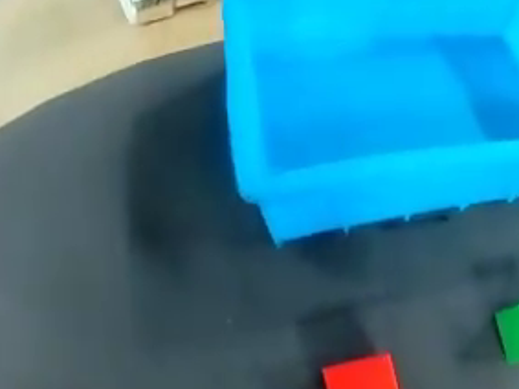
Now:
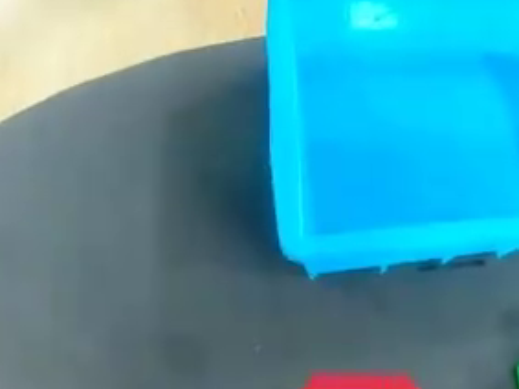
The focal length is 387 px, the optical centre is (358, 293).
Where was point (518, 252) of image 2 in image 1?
[479, 205]
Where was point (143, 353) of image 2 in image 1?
[120, 337]
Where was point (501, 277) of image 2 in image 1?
[466, 232]
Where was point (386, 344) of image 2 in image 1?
[358, 302]
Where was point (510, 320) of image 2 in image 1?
[482, 270]
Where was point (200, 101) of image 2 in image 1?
[166, 102]
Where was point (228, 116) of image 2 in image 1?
[192, 112]
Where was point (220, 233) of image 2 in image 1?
[190, 216]
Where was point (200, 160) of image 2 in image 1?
[168, 153]
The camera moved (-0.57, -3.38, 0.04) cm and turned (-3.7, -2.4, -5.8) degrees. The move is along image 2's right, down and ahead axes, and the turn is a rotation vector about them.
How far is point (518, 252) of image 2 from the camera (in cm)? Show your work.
Same point in image 1: (479, 205)
Lens distortion: too large to triangulate
Estimated depth ~ 21.2 cm
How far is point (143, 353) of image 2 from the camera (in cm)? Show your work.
Same point in image 1: (120, 337)
Lens distortion: too large to triangulate
Estimated depth ~ 18.8 cm
